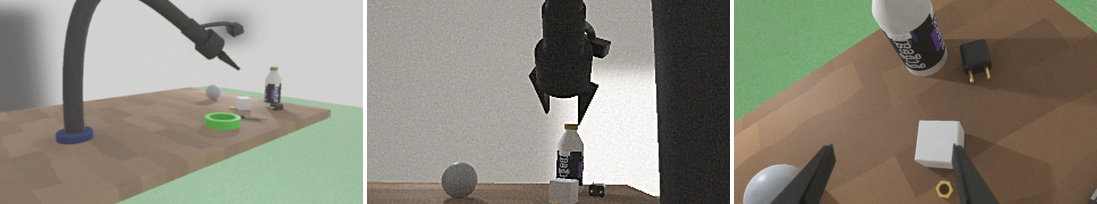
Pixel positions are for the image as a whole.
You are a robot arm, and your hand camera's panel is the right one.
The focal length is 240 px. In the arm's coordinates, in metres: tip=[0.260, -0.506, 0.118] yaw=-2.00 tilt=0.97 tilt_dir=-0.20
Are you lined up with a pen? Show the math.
Pen: pixel (1093, 198)
Spot straight below the gripper: (949, 182)
Error right in the image ≈ 0.125 m
Error up in the image ≈ -0.018 m
Image right, in the arm's axes = (cos(yaw), sin(yaw)) = (cos(-2.00), sin(-2.00)) = (-0.416, -0.909)
Image up, in the arm's axes = (-sin(yaw), cos(yaw)) = (0.909, -0.416)
Move = error right * image right + error up * image up = 0.125 * (-0.416, -0.909) + (-0.018) * (0.909, -0.416) = (-0.068, -0.106) m
Target = tip + move = (0.260, -0.506) + (-0.068, -0.106) = (0.192, -0.612) m
Distance to move = sqrt((-0.068)^2 + (-0.106)^2) = 0.126 m
Lined up (within 0.02 m)? 0.126 >= 0.02, so no
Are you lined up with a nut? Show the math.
Nut: pixel (939, 189)
Spot straight below the gripper: (949, 182)
Error right in the image ≈ -0.011 m
Error up in the image ≈ -0.007 m
Image right, in the arm's axes = (cos(yaw), sin(yaw)) = (cos(-2.00), sin(-2.00)) = (-0.416, -0.909)
Image up, in the arm's axes = (-sin(yaw), cos(yaw)) = (0.909, -0.416)
Move = error right * image right + error up * image up = -0.011 * (-0.416, -0.909) + (-0.007) * (0.909, -0.416) = (-0.002, 0.013) m
Target = tip + move = (0.260, -0.506) + (-0.002, 0.013) = (0.258, -0.493) m
Distance to move = sqrt((-0.002)^2 + 0.013^2) = 0.013 m
Lined up (within 0.02 m)? 0.013 < 0.02, so yes
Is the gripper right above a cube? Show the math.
Cube: pixel (937, 143)
Spot straight below the gripper: (949, 182)
Error right in the image ≈ -0.003 m
Error up in the image ≈ 0.033 m
Image right, in the arm's axes = (cos(yaw), sin(yaw)) = (cos(-2.00), sin(-2.00)) = (-0.416, -0.909)
Image up, in the arm's axes = (-sin(yaw), cos(yaw)) = (0.909, -0.416)
Move = error right * image right + error up * image up = -0.003 * (-0.416, -0.909) + 0.033 * (0.909, -0.416) = (0.031, -0.011) m
Target = tip + move = (0.260, -0.506) + (0.031, -0.011) = (0.291, -0.517) m
Distance to move = sqrt(0.031^2 + (-0.011)^2) = 0.033 m
Lined up (within 0.02 m)? 0.033 >= 0.02, so no
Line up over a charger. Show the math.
Charger: pixel (975, 58)
Spot straight below the gripper: (949, 182)
Error right in the image ≈ 0.042 m
Error up in the image ≈ 0.135 m
Image right, in the arm's axes = (cos(yaw), sin(yaw)) = (cos(-2.00), sin(-2.00)) = (-0.416, -0.909)
Image up, in the arm's axes = (-sin(yaw), cos(yaw)) = (0.909, -0.416)
Move = error right * image right + error up * image up = 0.042 * (-0.416, -0.909) + 0.135 * (0.909, -0.416) = (0.105, -0.094) m
Target = tip + move = (0.260, -0.506) + (0.105, -0.094) = (0.365, -0.600) m
Distance to move = sqrt(0.105^2 + (-0.094)^2) = 0.141 m
Lined up before moving (within 0.02 m)? 0.141 >= 0.02, so no
